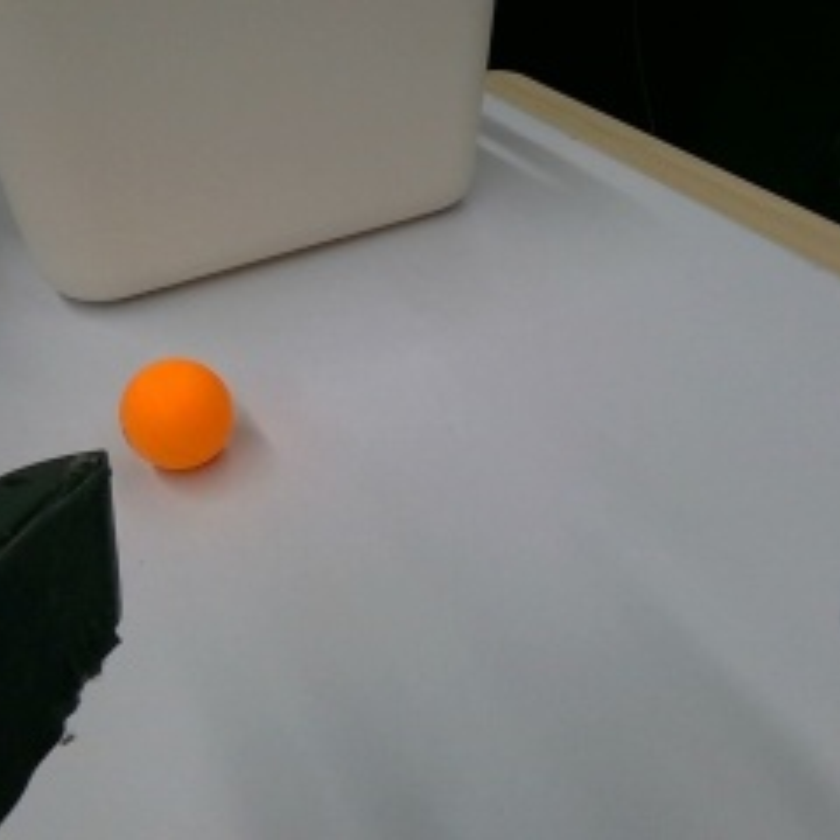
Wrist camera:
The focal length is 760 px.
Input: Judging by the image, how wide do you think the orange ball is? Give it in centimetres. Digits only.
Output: 3.9
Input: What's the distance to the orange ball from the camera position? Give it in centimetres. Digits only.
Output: 25.9
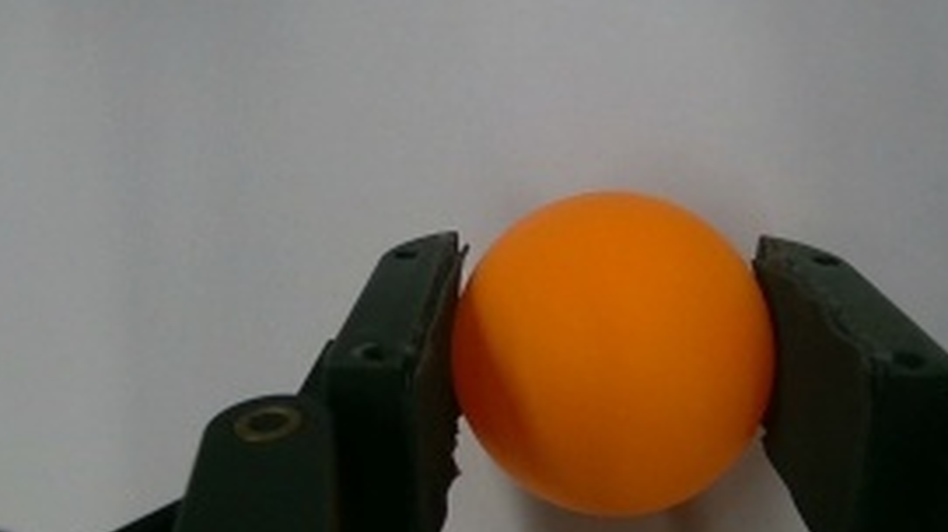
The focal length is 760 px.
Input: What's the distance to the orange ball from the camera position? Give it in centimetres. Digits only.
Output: 6.7
